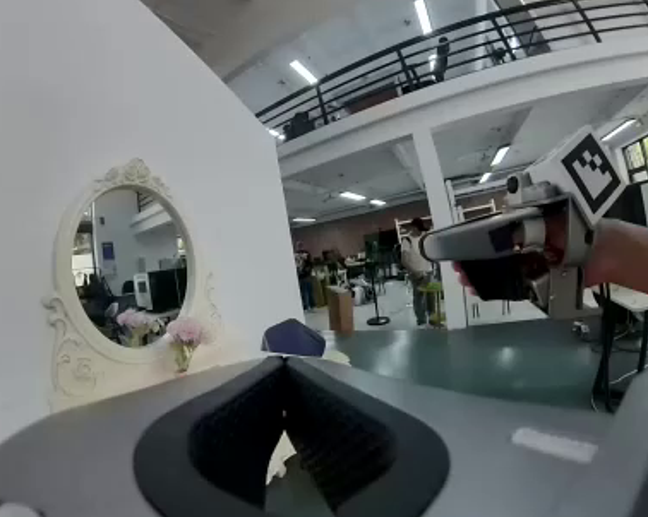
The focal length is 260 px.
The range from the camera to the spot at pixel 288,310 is 154.9 cm.
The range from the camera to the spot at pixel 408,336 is 311.5 cm.
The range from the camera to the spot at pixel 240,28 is 333.1 cm.
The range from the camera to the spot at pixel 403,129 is 284.5 cm.
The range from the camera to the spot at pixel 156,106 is 82.1 cm.
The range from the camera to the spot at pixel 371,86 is 308.8 cm.
